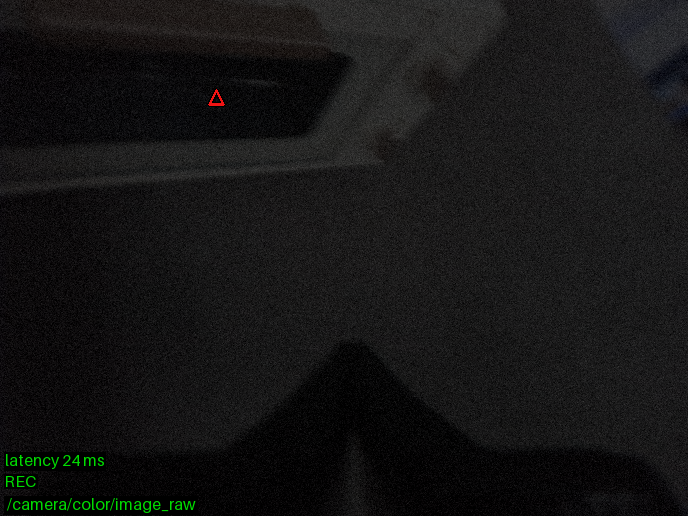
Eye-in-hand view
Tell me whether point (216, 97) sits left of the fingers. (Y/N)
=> Y.
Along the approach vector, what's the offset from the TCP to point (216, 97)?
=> Around 22.5 cm.
